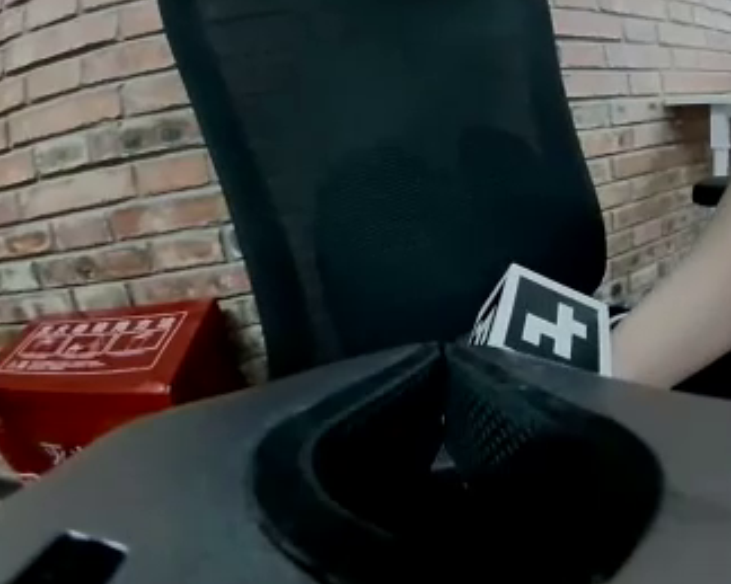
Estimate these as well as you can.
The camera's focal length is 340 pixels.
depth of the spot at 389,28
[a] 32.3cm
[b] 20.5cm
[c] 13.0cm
a
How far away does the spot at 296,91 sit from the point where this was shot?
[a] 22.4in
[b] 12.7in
b
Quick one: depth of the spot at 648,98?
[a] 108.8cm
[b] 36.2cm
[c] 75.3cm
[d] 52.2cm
d
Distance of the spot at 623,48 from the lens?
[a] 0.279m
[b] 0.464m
b
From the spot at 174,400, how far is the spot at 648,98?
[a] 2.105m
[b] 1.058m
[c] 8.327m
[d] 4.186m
b
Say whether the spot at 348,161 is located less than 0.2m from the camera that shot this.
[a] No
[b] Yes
a
